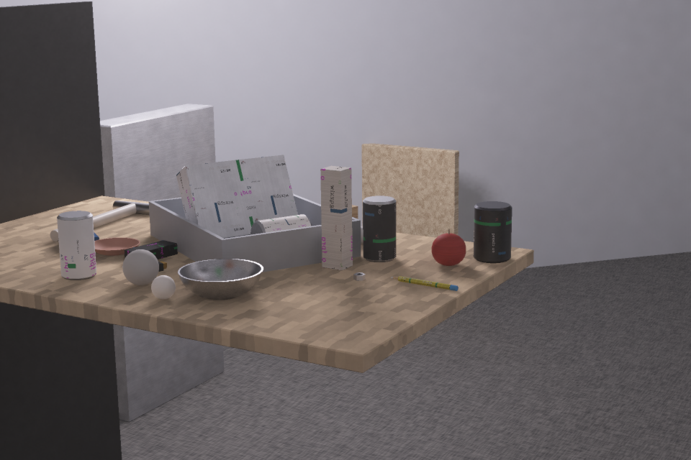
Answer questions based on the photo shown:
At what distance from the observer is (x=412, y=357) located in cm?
423.0

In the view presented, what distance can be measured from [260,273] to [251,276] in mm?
26

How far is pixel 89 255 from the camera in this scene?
2.169m

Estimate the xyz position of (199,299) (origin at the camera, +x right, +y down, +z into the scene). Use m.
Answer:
(-0.259, 0.123, 2.043)

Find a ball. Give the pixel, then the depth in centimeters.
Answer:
(140, 267), 209.7 centimeters

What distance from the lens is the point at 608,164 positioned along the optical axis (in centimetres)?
538.5

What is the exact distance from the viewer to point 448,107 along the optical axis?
5.084 m

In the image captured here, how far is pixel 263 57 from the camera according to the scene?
15.719 ft

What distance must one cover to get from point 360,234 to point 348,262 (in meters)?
0.176

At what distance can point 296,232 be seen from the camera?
2.227 metres

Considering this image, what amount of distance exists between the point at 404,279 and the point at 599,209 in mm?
3480

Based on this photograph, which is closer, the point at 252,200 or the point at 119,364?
the point at 252,200

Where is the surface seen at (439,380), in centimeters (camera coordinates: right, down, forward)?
(32.7, 52.5, 400.3)

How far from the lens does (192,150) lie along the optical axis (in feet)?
12.494

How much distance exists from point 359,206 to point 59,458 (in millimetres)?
2412

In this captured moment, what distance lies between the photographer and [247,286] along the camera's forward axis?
79.44 inches

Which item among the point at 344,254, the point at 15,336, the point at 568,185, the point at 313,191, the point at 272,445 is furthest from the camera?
the point at 568,185

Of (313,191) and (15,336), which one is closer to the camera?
(15,336)
